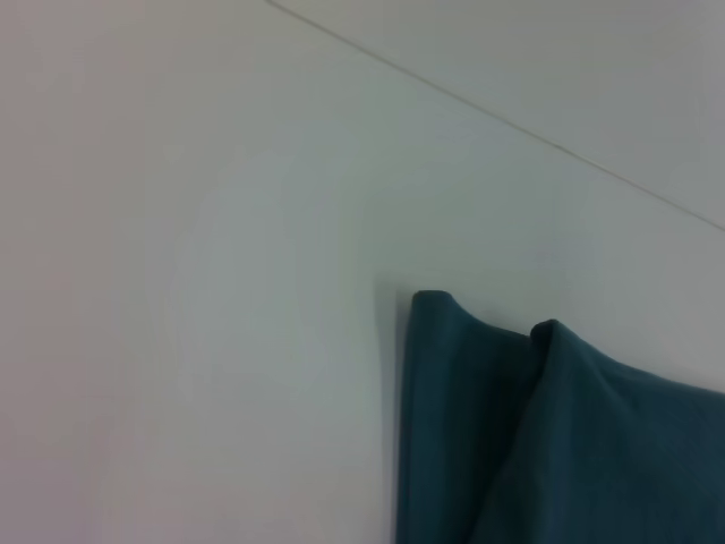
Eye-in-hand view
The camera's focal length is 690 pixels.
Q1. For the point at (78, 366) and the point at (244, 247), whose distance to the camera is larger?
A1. The point at (244, 247).

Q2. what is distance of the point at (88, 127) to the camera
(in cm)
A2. 22.5 cm.

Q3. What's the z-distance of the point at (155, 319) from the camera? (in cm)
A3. 20.3 cm.

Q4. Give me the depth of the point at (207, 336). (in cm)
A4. 20.8 cm.

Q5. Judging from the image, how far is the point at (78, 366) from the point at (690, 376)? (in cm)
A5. 25.3 cm.

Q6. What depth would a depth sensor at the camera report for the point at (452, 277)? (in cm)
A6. 26.8 cm.

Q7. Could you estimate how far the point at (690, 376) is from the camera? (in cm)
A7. 30.7 cm.

